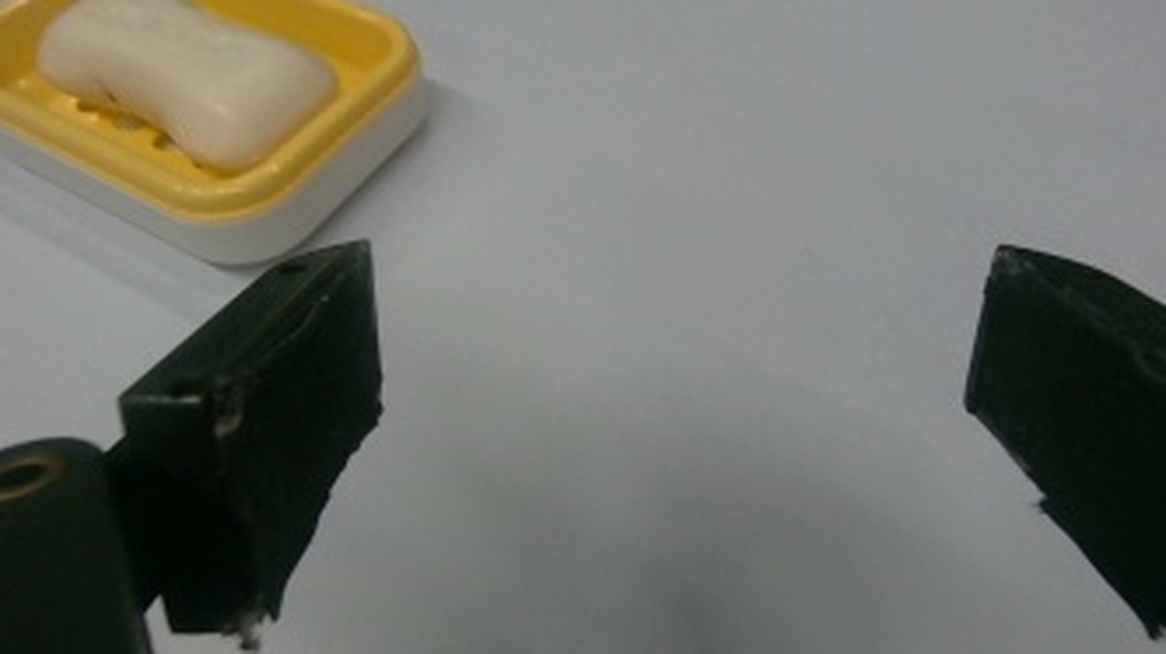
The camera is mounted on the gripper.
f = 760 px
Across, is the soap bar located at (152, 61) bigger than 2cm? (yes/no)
yes
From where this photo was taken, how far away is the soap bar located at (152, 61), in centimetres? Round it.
22cm
